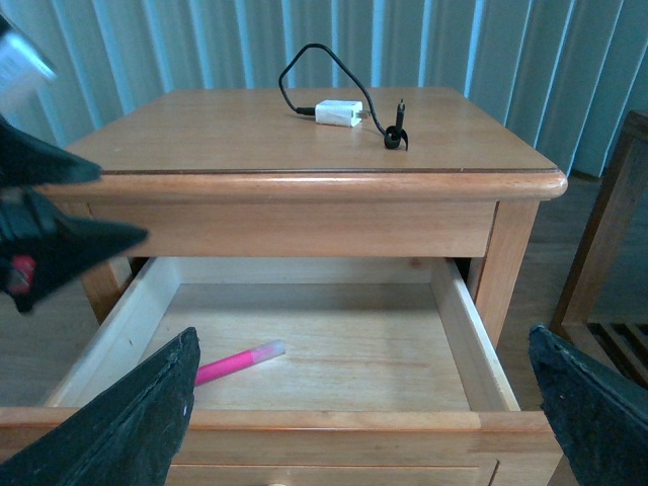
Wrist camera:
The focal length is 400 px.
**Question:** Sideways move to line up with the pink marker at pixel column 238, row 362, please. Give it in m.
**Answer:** Just about 0.098 metres left.

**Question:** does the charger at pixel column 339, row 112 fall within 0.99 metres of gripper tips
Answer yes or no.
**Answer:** yes

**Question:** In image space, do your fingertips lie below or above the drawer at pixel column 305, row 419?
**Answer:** The fingertips appear above the drawer at pixel column 305, row 419 in the image.

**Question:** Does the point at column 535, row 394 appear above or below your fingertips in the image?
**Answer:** In the image, the point at column 535, row 394 is below the fingertips.

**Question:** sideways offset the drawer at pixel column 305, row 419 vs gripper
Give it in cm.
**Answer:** Roughly 2.0 centimetres left.

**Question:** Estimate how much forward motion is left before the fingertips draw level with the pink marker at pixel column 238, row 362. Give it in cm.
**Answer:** The pink marker at pixel column 238, row 362: 22.4 centimetres.

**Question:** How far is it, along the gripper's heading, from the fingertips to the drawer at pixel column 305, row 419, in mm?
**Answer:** 84 millimetres in the pointing direction.

